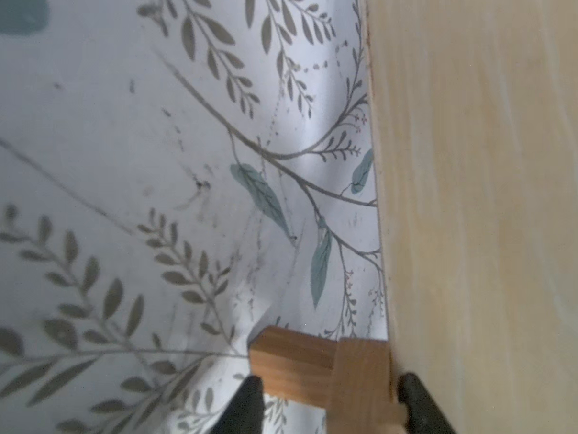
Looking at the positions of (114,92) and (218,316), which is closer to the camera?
(114,92)

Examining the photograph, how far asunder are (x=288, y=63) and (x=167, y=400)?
10.5 cm

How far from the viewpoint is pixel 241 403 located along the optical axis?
0.273 feet

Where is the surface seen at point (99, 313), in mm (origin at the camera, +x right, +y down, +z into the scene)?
(-42, 20, 79)

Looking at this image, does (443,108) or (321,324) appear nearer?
(443,108)

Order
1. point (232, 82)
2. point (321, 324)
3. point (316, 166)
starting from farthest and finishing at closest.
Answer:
point (321, 324)
point (316, 166)
point (232, 82)

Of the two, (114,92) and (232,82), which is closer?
(114,92)

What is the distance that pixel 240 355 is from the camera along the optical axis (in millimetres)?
116

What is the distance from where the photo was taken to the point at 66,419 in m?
0.077

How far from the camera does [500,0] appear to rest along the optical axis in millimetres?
86

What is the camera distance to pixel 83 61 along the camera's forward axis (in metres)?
0.068

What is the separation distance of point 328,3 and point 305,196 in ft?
0.235

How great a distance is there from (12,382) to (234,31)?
9.0 cm

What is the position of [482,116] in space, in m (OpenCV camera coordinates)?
(0.055, -0.027, 0.085)

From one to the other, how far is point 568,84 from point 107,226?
12.0cm

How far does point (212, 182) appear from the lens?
96 mm

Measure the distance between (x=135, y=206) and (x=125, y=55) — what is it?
0.031m

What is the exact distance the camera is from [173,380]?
0.097 metres

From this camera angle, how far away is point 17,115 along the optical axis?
0.206 ft

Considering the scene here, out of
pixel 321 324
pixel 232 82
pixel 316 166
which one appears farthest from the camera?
pixel 321 324

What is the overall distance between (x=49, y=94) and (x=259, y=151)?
2.16 inches

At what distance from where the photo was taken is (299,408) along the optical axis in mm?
152

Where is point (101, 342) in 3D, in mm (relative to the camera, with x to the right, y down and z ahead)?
(-42, 27, 80)
